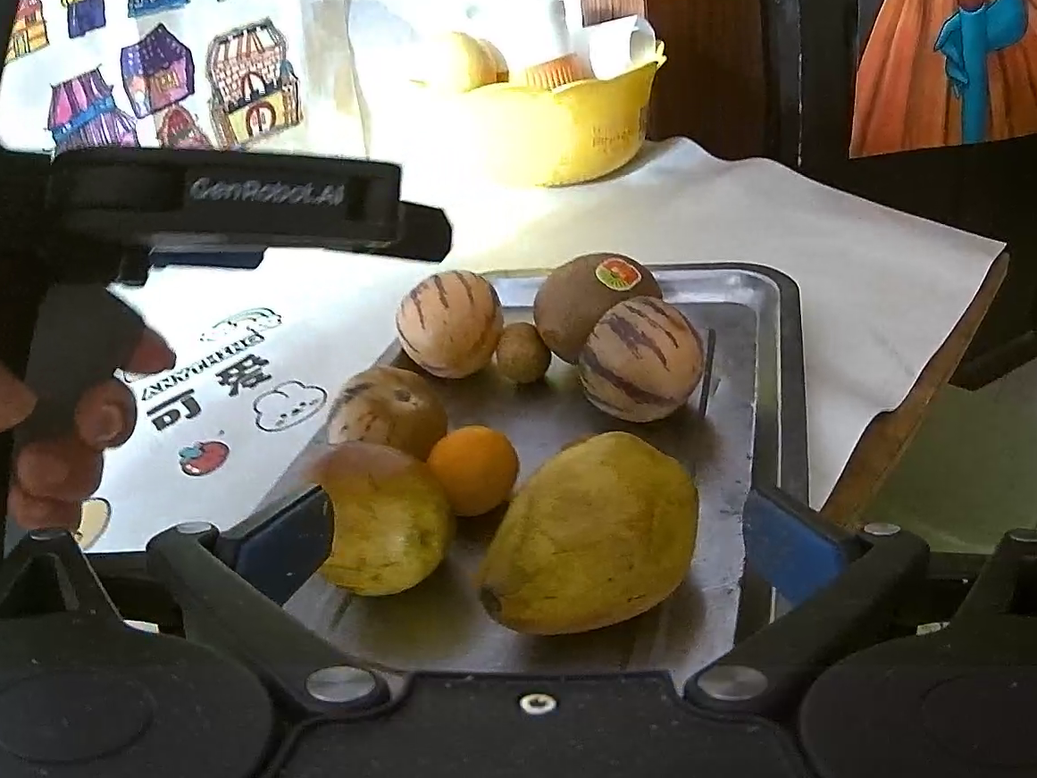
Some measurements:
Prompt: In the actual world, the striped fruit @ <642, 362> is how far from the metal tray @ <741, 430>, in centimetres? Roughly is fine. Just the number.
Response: 5

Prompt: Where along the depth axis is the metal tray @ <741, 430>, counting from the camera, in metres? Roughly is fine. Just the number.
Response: 0.26

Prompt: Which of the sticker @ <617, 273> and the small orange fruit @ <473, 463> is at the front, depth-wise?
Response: small orange fruit

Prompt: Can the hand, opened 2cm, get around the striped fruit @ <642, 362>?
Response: No.

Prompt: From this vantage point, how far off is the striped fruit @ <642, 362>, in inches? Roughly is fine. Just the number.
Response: 10

